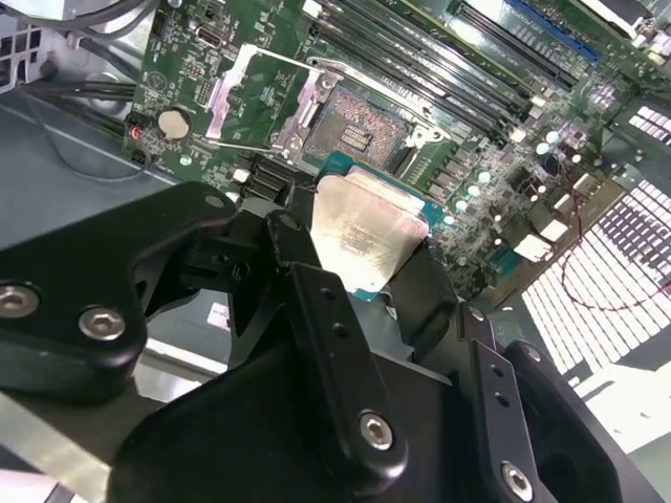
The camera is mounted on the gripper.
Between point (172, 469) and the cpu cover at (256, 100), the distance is 25.6cm.
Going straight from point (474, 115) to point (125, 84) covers 23.7cm.
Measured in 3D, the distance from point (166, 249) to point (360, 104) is 21.2cm.
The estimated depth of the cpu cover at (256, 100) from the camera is 27.3cm.
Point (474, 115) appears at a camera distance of 27.3cm.
